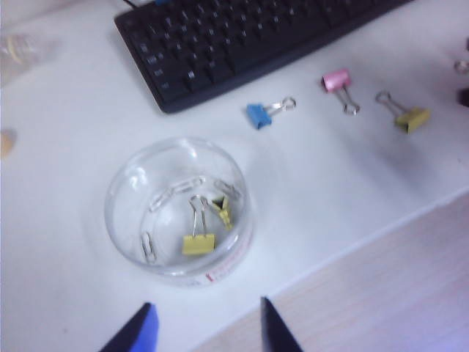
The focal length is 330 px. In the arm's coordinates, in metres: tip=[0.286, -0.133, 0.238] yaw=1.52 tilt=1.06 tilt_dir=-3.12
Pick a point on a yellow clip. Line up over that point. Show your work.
Yellow clip: at (220, 203)
Going straight down, the gripper lands: below the picture
Offset right in the picture ~ -0.025 m
Offset up in the picture ~ 0.106 m
Picture right, in the arm's axes = (cos(yaw), sin(yaw)) = (cos(1.52), sin(1.52)) = (0.051, 0.999)
Picture up, in the arm's axes = (-sin(yaw), cos(yaw)) = (-0.999, 0.051)
Move = offset right * picture right + offset up * picture up = -0.025 * (0.051, 0.999) + 0.106 * (-0.999, 0.051) = (-0.107, -0.020) m
New position = tip + move = (0.286, -0.133) + (-0.107, -0.020) = (0.179, -0.153) m
Length of the move = sqrt((-0.107)**2 + (-0.020)**2) = 0.109 m
Already lined up (within 0.02 m)? 0.109 >= 0.02, so no
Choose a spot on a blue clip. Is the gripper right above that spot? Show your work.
Blue clip: at (259, 114)
Going straight down, the gripper lands: below the picture
Offset right in the picture ~ 0.008 m
Offset up in the picture ~ 0.205 m
Picture right, in the arm's axes = (cos(yaw), sin(yaw)) = (cos(1.52), sin(1.52)) = (0.051, 0.999)
Picture up, in the arm's axes = (-sin(yaw), cos(yaw)) = (-0.999, 0.051)
Move = offset right * picture right + offset up * picture up = 0.008 * (0.051, 0.999) + 0.205 * (-0.999, 0.051) = (-0.204, 0.018) m
New position = tip + move = (0.286, -0.133) + (-0.204, 0.018) = (0.082, -0.115) m
Length of the move = sqrt((-0.204)**2 + 0.018**2) = 0.205 m
Lined up (within 0.02 m)? 0.205 >= 0.02, so no
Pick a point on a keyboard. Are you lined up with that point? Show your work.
Keyboard: at (196, 49)
Going straight down, the gripper lands: below the picture
Offset right in the picture ~ -0.056 m
Offset up in the picture ~ 0.276 m
Picture right, in the arm's axes = (cos(yaw), sin(yaw)) = (cos(1.52), sin(1.52)) = (0.051, 0.999)
Picture up, in the arm's axes = (-sin(yaw), cos(yaw)) = (-0.999, 0.051)
Move = offset right * picture right + offset up * picture up = -0.056 * (0.051, 0.999) + 0.276 * (-0.999, 0.051) = (-0.279, -0.042) m
New position = tip + move = (0.286, -0.133) + (-0.279, -0.042) = (0.007, -0.175) m
Length of the move = sqrt((-0.279)**2 + (-0.042)**2) = 0.282 m
Lined up (within 0.02 m)? 0.282 >= 0.02, so no
